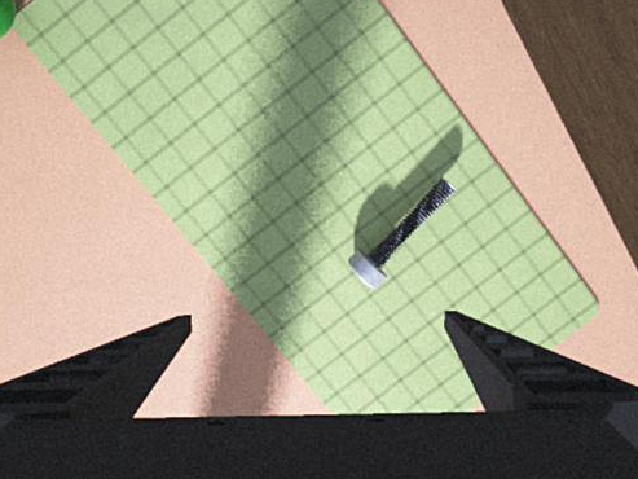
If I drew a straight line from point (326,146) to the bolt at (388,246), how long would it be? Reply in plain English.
The real-world distance between point (326,146) and the bolt at (388,246) is approximately 3.5 inches.

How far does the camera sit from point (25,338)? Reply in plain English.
Point (25,338) is at a depth of 13.2 inches.

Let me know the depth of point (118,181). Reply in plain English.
Point (118,181) is at a depth of 12.1 inches.

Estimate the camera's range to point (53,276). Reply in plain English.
Seen from the camera, point (53,276) lies at a depth of 12.8 inches.

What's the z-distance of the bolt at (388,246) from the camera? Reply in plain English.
The camera is separated from the bolt at (388,246) by 11.3 inches.

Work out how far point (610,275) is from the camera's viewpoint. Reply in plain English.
Point (610,275) has a depth from the camera of 12.1 inches.

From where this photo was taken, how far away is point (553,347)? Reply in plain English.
The depth of point (553,347) is 12.6 inches.

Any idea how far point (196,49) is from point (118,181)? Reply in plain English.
The distance from point (196,49) to point (118,181) is 4.7 inches.

